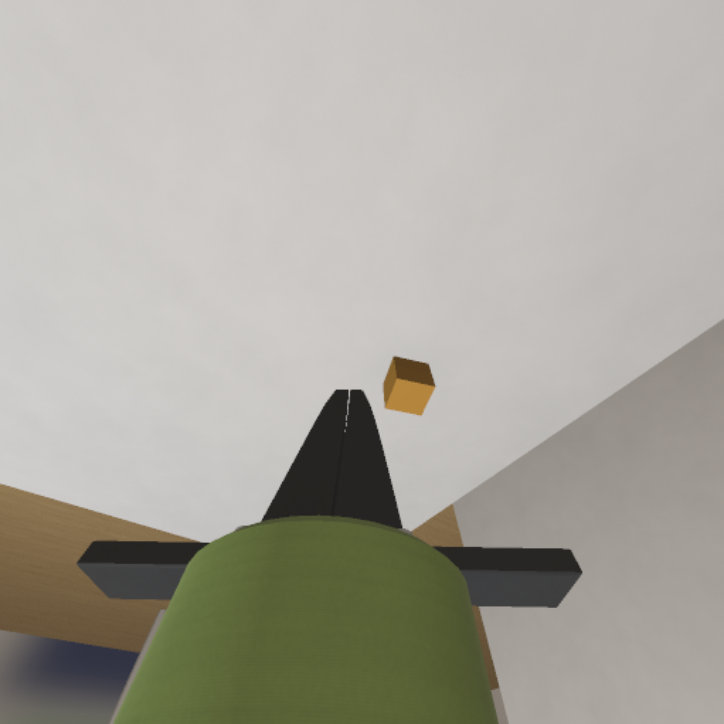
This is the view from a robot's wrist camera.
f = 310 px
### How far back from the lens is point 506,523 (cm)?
Its depth is about 66.0 cm.

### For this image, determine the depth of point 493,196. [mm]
Close to 185 mm.

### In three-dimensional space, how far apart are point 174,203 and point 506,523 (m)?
0.775 m or so.

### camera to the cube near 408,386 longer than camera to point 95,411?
No

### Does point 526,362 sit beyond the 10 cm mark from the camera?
Yes

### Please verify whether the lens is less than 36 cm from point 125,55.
Yes

